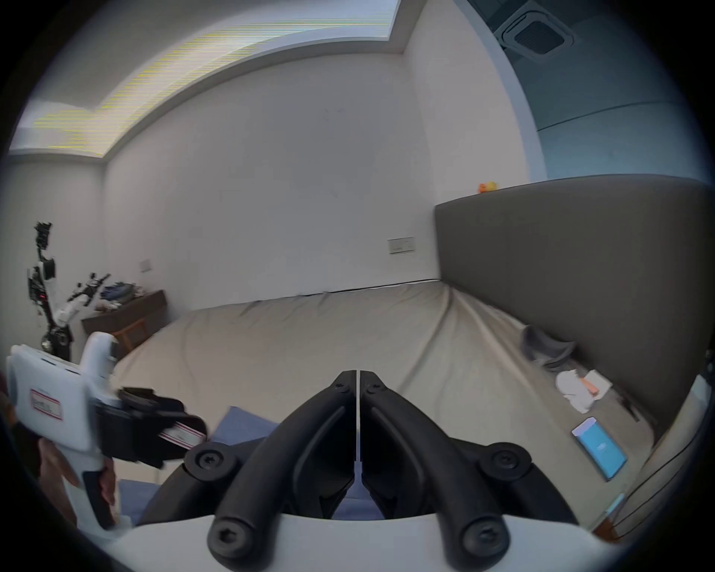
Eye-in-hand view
Estimate depth: pixel (312, 163). Give it in metres. 1.22 m
Tell me how far into the scene pixel (213, 247) sits, measured from the camera. Give it in metres. 1.30 m
distance from camera to pixel (350, 212) (metres)? 1.32 m
What's the depth to pixel (304, 163) (metres)? 1.21 m
Estimate the distance from the camera to pixel (221, 273). Give it in metres. 1.35 m
